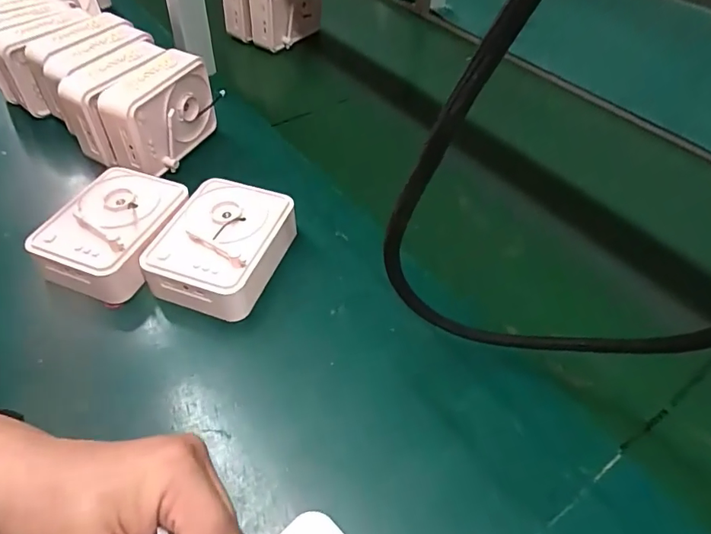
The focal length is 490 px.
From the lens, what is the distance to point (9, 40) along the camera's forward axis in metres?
0.546

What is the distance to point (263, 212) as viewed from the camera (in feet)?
1.452

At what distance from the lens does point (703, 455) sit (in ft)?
1.222

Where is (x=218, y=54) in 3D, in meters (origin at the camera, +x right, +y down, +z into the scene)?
(-0.226, -0.349, 0.784)

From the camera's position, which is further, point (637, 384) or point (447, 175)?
point (447, 175)

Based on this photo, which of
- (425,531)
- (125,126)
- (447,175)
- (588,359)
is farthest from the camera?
(447,175)

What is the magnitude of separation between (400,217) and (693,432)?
30.2 centimetres

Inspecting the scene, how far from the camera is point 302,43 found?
0.792m

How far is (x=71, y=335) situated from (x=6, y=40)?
384mm

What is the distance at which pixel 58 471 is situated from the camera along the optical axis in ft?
0.684

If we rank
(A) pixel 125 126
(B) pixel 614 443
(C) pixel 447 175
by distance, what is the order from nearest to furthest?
(B) pixel 614 443
(A) pixel 125 126
(C) pixel 447 175

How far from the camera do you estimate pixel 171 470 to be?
0.681 ft

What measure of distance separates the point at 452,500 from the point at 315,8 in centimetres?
70.2

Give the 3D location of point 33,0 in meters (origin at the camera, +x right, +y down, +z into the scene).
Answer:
(-0.435, -0.360, 0.627)

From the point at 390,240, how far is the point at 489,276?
246 millimetres

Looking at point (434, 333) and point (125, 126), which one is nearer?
point (434, 333)

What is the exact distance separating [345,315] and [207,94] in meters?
0.308

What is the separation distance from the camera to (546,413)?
376mm

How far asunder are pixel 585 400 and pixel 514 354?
5.9 cm

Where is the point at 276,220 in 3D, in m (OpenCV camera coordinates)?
(-0.071, -0.042, 0.435)

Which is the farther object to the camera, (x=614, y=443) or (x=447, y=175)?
(x=447, y=175)

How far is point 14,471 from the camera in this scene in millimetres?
213

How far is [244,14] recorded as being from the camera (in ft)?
2.411
